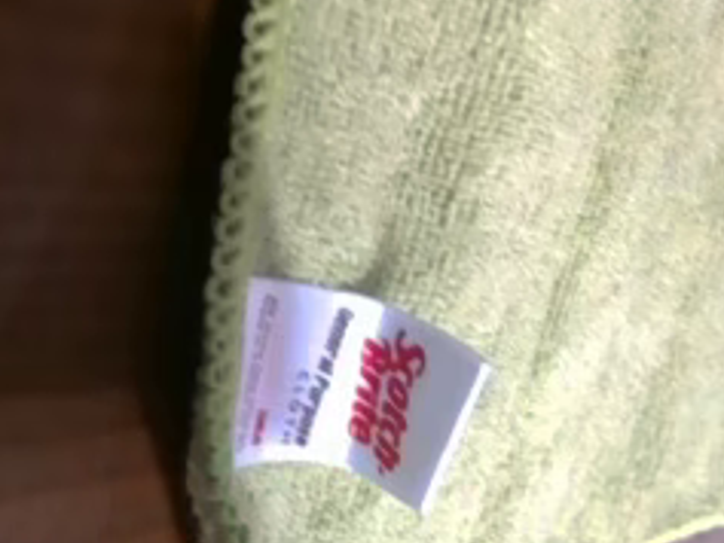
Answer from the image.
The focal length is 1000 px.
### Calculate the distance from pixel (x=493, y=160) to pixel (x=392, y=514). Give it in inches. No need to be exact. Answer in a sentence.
Taking depth into account, pixel (x=493, y=160) and pixel (x=392, y=514) are 2in apart.

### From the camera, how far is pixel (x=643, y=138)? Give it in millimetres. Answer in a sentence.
The camera sees pixel (x=643, y=138) at a depth of 172mm.

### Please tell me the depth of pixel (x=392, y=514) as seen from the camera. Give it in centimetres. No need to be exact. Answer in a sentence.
Pixel (x=392, y=514) appears at a camera distance of 14cm.

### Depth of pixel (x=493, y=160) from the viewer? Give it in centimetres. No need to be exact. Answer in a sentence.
From where the picture was taken, pixel (x=493, y=160) is about 14cm away.

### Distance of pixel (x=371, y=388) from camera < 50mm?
nope

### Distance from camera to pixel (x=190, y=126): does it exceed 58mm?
yep

